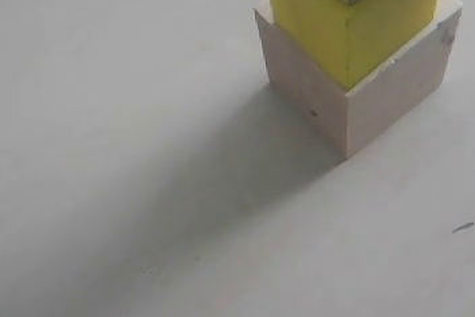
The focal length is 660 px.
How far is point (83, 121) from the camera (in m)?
0.445
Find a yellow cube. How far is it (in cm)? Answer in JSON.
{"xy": [349, 38], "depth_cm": 29.8}
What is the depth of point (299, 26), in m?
0.331
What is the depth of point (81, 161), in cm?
43.7
